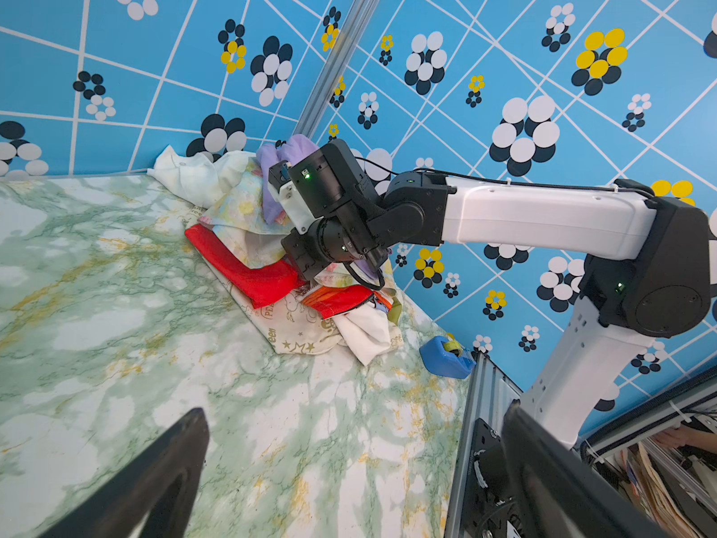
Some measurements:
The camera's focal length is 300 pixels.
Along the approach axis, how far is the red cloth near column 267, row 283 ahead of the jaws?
about 34.9 centimetres
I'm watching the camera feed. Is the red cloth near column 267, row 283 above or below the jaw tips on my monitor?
above
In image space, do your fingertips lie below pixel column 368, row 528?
no
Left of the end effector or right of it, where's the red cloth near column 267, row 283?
left
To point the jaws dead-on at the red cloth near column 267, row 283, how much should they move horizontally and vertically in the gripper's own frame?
13.1 centimetres to the left, 17.1 centimetres down
